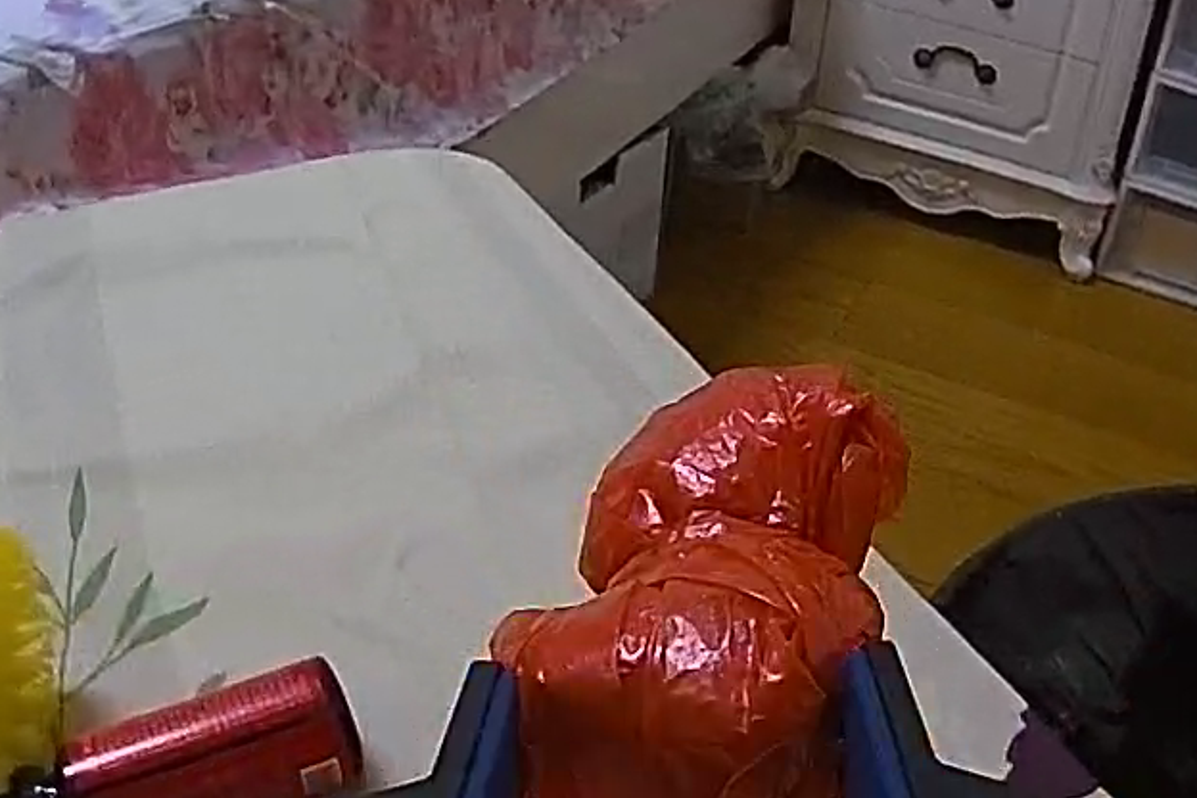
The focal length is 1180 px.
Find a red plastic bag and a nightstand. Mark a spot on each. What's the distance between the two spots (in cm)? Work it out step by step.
Red plastic bag: at (678, 703), depth ~ 11.6 cm
Nightstand: at (975, 10), depth ~ 156.2 cm
Difference in the image plane ~ 71.9 cm
Depth difference = 156.2 - 11.6 = 144.6 cm
Distance = sqrt(difference in the image plane**2 + depth difference**2) = sqrt(71.9**2 + 144.6**2) = 161.5 cm
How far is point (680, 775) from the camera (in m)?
0.115
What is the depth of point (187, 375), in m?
0.299
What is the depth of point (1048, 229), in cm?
179.9
